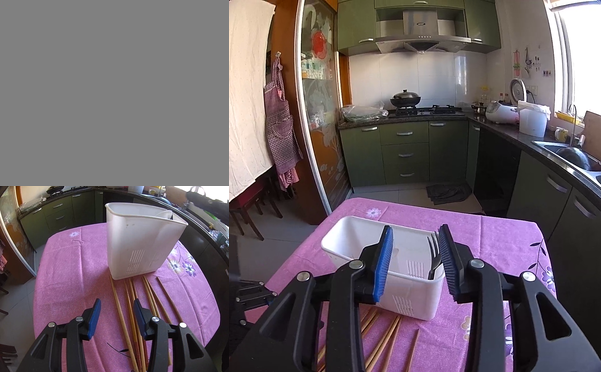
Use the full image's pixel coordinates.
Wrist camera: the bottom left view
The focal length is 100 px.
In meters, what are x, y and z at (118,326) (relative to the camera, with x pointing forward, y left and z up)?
(0.173, -0.008, -0.096)

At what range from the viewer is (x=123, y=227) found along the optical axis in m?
0.104

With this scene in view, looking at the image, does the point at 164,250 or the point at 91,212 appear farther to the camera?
the point at 91,212

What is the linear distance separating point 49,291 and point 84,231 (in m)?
0.261

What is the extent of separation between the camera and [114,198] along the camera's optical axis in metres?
0.882

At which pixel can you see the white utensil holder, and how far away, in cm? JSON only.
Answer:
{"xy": [141, 241], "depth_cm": 13.2}

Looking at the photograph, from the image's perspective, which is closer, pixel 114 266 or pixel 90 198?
pixel 114 266

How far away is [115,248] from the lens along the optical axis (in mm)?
138

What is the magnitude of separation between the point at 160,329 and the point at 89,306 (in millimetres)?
159

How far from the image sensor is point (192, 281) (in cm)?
23.9

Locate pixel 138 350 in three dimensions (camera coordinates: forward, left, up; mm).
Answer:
(145, -45, -143)

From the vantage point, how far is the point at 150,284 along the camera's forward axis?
227 mm

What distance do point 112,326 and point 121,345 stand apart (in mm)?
45

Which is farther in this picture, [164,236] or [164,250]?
[164,250]

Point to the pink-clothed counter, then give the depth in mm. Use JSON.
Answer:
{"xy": [68, 272], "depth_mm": 232}

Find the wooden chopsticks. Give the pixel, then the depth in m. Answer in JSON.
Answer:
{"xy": [132, 316], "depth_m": 0.181}

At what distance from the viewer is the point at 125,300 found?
0.204 m

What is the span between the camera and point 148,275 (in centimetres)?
24.1

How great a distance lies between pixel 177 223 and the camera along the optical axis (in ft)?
0.353

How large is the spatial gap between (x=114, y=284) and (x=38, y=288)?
21.2cm
